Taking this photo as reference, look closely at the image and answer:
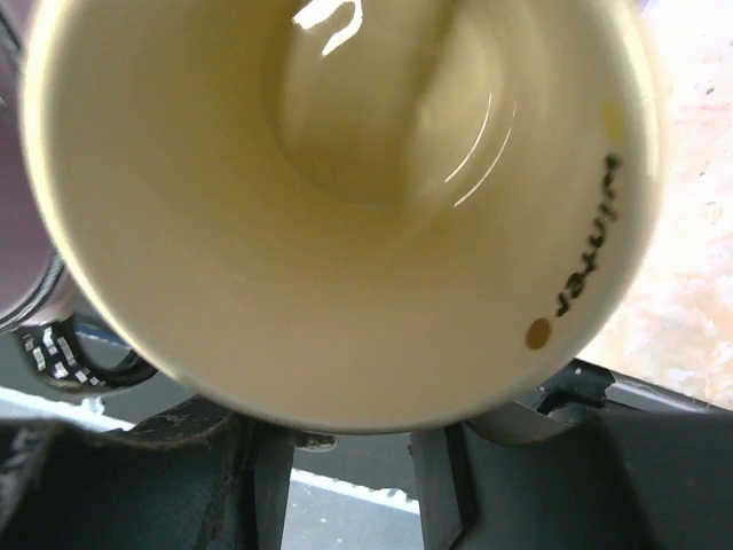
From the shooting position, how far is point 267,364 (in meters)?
0.075

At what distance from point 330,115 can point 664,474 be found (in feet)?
0.395

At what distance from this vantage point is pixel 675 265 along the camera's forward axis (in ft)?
0.535

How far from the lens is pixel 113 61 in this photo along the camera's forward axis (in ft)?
0.204

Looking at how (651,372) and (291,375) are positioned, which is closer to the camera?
(291,375)

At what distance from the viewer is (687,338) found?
0.590 feet

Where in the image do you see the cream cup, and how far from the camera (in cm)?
(345, 172), 13.4 cm

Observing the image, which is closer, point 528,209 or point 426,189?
point 528,209

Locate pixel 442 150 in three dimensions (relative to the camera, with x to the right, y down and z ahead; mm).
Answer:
(22, -37, 130)

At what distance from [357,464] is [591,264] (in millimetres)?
198

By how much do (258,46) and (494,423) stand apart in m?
0.101

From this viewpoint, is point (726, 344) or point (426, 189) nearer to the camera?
point (426, 189)

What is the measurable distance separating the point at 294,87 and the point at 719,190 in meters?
0.142

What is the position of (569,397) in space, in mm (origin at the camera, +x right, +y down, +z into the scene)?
(92, 53, 201)

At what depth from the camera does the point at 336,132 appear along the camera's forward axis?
0.432 ft

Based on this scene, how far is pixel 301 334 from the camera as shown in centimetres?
8.2

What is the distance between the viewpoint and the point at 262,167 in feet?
0.378

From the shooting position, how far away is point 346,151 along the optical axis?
133mm
